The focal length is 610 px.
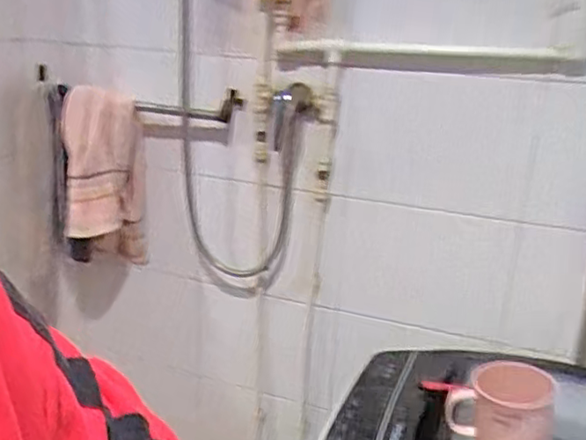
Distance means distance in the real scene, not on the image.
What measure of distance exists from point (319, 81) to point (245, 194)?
290 millimetres

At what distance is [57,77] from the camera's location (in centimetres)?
119.6

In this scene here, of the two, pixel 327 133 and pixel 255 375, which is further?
pixel 255 375

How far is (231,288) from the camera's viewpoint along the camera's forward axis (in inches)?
50.96

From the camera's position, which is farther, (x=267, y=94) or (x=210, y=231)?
(x=210, y=231)

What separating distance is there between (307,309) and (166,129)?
1.501 ft

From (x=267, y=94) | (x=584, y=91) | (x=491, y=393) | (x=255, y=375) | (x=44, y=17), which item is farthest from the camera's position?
(x=255, y=375)

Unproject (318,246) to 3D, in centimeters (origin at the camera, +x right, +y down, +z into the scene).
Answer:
(5.1, 5.3, 121.6)

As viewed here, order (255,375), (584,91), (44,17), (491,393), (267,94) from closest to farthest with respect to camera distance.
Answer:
(491,393) < (584,91) < (267,94) < (44,17) < (255,375)

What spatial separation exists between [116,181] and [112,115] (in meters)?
0.131

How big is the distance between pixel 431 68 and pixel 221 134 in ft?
1.287

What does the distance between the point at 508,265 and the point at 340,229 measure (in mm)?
315

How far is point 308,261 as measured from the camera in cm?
123.3

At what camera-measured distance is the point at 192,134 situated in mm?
1140

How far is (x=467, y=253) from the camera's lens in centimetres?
113.7

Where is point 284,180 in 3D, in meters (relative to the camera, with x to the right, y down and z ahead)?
(-0.016, -0.074, 1.162)

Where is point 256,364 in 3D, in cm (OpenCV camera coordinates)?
(-8.0, 31.9, 135.2)

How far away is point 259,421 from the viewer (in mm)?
1397

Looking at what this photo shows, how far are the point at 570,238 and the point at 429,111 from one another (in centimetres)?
32.6

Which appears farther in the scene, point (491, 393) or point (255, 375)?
point (255, 375)

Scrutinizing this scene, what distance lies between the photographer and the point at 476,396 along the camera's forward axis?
672 millimetres

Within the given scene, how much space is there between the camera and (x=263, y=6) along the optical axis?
0.966m

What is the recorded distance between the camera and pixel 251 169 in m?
1.161
